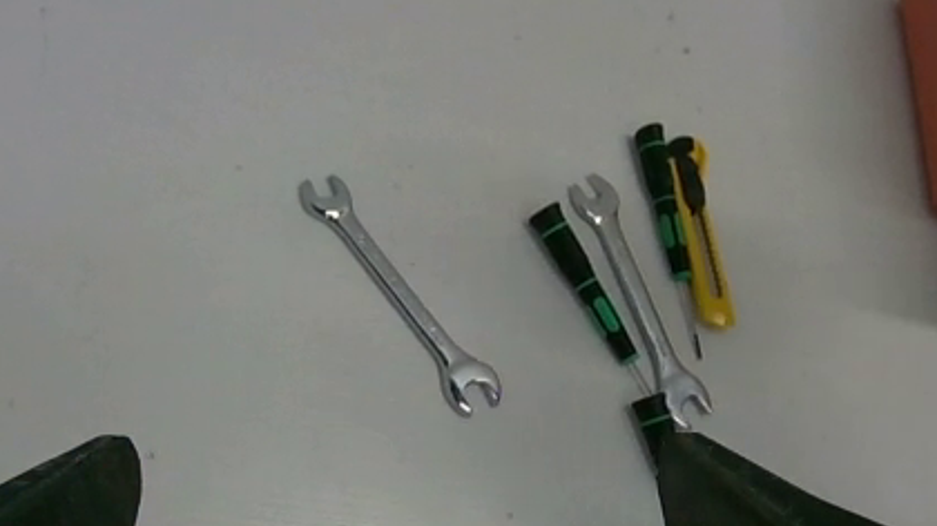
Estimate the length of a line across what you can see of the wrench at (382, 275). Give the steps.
Actual size ~ 13.0 cm
Endpoints: (307, 182), (470, 385)
Size in the image = sqrt((470 - 307)**2 + (385 - 182)**2) = 260 px
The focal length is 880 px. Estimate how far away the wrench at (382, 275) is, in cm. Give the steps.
Depth = focal length * actual size / size in the image = 880 * 13.0 / 260 = 44.0 cm
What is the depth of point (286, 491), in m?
0.386
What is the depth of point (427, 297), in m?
0.441
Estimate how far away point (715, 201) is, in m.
0.531
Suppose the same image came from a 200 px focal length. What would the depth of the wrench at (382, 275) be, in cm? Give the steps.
Depth = focal length * actual size / size in the image = 200 * 13.0 / 260 = 10.0 cm
